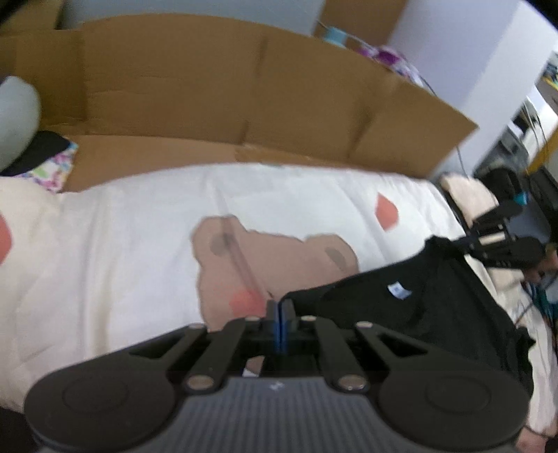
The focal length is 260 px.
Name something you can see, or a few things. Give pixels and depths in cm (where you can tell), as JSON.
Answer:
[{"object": "black T-shirt", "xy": [435, 313]}, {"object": "white bedcover", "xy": [122, 227], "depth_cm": 24.1}]

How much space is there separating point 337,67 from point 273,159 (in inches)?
7.67

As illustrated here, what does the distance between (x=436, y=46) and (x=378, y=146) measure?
32.6 cm

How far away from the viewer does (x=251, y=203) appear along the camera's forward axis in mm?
320

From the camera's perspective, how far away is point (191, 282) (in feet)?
0.769

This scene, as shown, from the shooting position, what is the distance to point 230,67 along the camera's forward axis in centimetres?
32.7

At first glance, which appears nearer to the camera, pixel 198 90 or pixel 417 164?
pixel 198 90

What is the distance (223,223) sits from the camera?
28.7 cm

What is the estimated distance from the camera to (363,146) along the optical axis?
46.8 centimetres

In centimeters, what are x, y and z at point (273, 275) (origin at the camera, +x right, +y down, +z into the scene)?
(-0.7, 4.0, 26.9)

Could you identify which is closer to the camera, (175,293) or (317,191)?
(175,293)

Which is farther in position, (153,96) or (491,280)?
(491,280)

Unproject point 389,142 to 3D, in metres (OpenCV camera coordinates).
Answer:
(0.223, -0.193, 0.462)

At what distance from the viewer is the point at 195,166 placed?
1.100ft

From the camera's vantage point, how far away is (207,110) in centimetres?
37.5

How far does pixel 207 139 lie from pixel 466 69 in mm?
558

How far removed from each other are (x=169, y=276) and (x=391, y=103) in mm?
447

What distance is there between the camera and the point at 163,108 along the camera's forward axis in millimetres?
354
